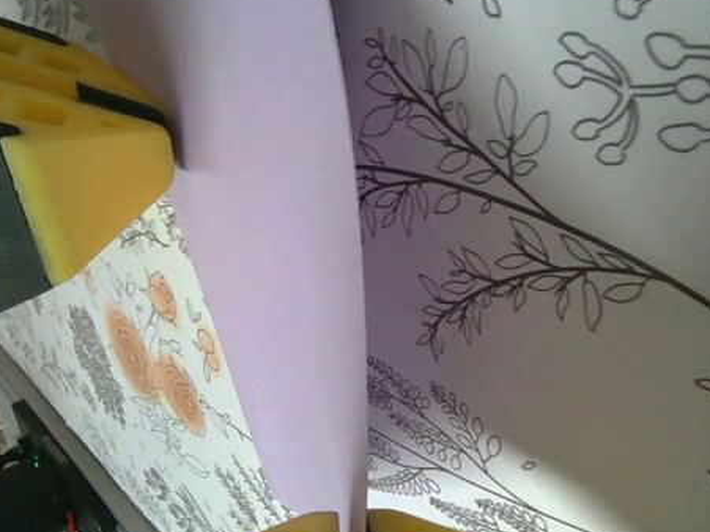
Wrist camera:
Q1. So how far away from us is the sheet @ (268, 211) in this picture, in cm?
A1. 13.0

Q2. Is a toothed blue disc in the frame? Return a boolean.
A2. false

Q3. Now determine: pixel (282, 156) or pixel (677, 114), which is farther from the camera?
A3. pixel (282, 156)

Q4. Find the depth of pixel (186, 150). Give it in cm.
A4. 14.9

